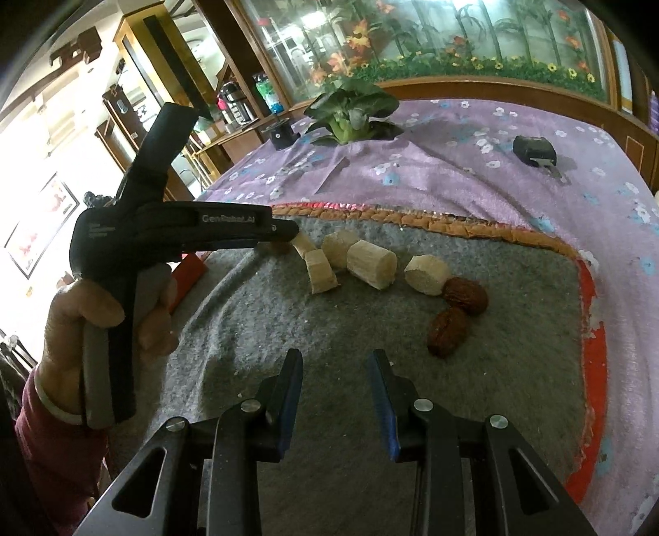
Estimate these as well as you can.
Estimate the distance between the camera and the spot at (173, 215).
Around 0.106 meters.
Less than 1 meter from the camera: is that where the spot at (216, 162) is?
No.
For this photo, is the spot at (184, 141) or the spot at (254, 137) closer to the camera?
The spot at (184, 141).
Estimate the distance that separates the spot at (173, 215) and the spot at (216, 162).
Around 2.334 meters.
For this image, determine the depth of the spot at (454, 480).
Around 0.044 meters.
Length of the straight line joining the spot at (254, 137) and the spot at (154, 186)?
Around 1.599 meters.
